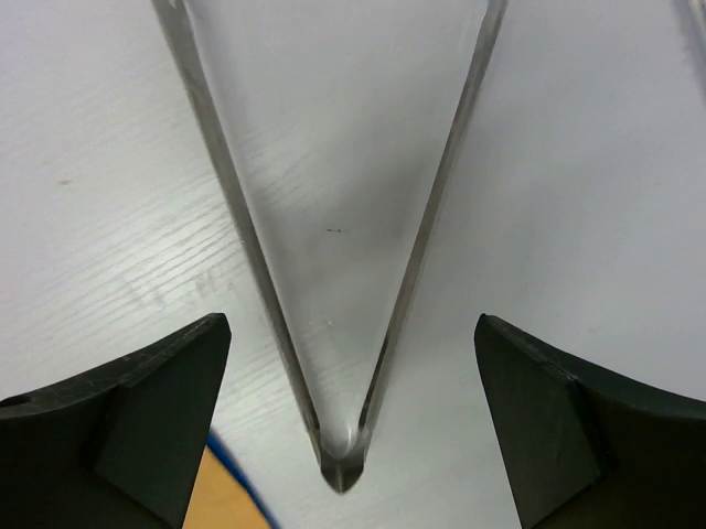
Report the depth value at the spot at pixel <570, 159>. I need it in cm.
20.1 centimeters
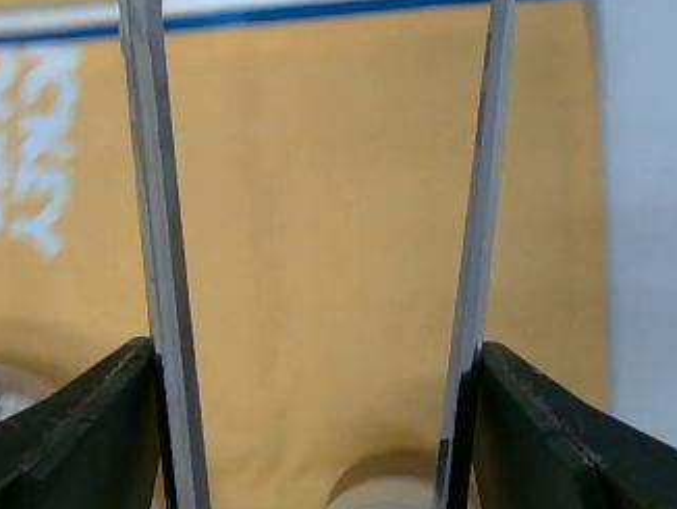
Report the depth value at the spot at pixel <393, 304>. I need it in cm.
34.8 centimeters
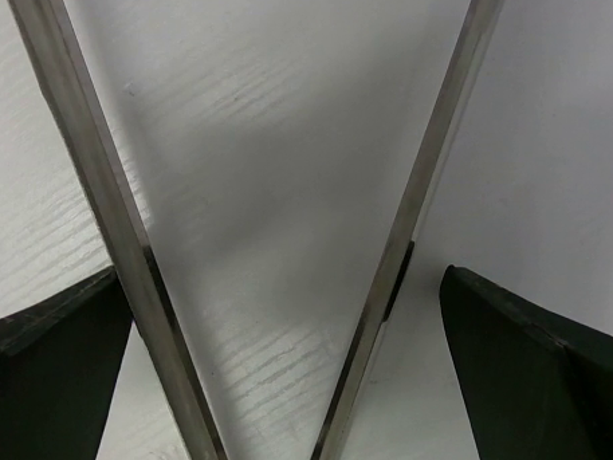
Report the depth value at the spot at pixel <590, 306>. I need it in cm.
15.5 centimeters
